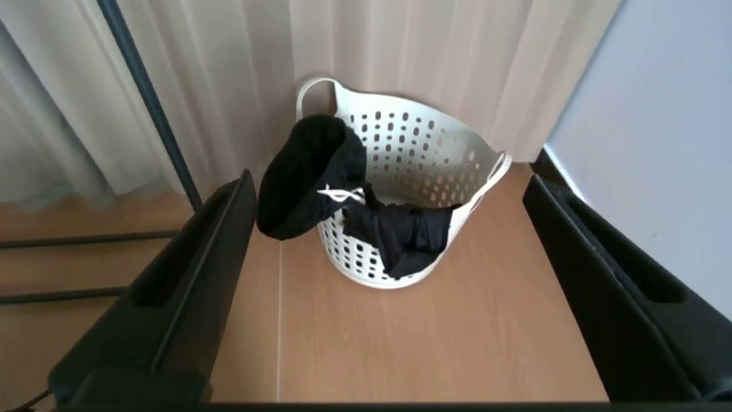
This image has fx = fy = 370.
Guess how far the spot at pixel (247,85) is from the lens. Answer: 37.1 in.
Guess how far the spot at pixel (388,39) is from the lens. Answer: 33.3 in.
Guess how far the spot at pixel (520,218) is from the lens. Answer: 43.3 in.
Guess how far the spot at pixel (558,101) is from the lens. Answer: 41.1 in.
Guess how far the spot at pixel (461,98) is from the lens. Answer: 40.1 in.
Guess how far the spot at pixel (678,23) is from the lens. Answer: 28.9 in.
